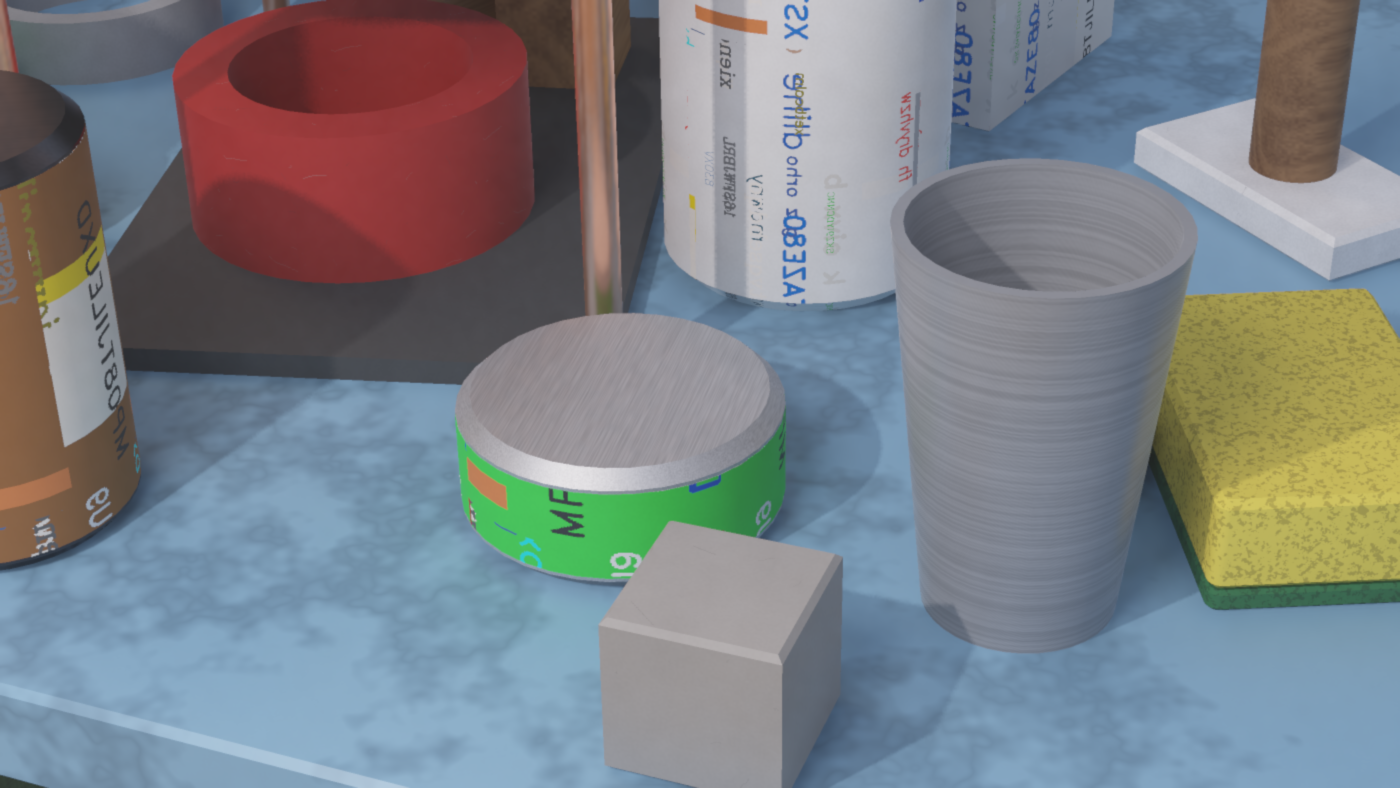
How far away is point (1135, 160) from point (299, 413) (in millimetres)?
298

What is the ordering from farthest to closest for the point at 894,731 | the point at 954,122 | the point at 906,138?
the point at 954,122 → the point at 906,138 → the point at 894,731

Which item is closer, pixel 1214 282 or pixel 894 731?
pixel 894 731

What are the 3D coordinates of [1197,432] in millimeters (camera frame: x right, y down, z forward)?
(124, 10, 591)

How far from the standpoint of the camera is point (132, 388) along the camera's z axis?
679 millimetres

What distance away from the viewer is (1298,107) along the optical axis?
2.412ft

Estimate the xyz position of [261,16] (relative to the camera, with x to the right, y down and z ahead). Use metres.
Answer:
(-0.143, -0.123, 0.771)

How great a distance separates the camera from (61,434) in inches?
23.23

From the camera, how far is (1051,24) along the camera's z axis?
32.96 inches

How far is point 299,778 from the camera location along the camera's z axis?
53.8 centimetres

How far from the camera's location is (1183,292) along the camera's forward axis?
20.77 inches

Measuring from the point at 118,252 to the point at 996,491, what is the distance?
1.056 feet

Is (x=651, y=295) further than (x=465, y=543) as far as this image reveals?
Yes

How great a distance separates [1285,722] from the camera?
0.55 m

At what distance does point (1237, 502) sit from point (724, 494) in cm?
12.4

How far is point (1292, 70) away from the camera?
73.0cm

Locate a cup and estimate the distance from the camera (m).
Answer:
[1033, 386], 0.520 m
